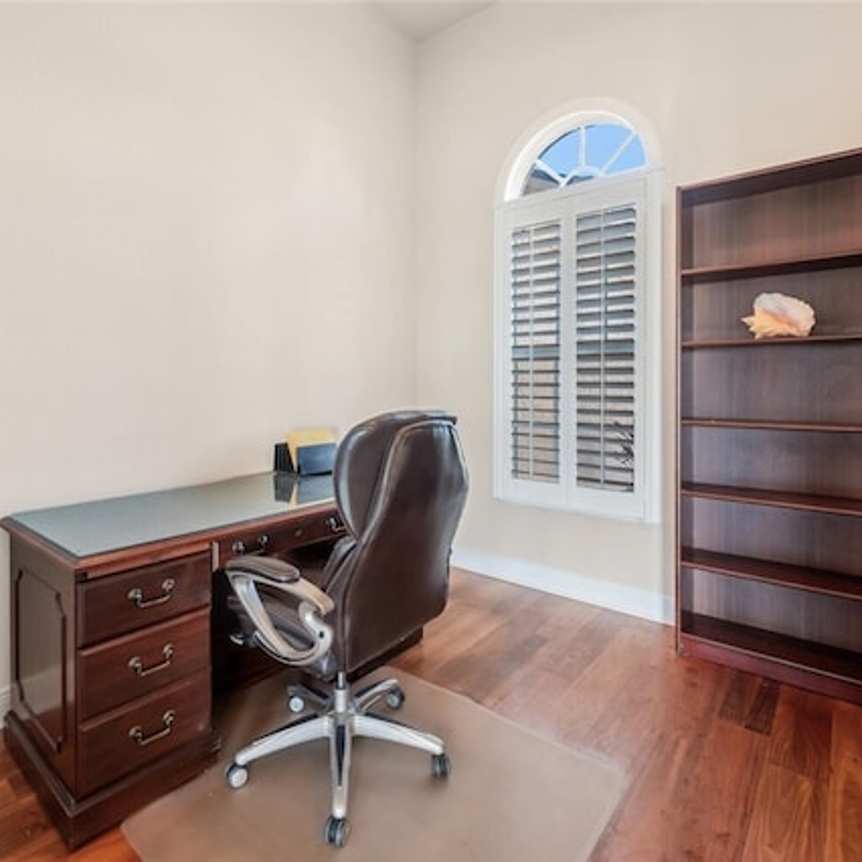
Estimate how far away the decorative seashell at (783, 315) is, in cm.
213.3
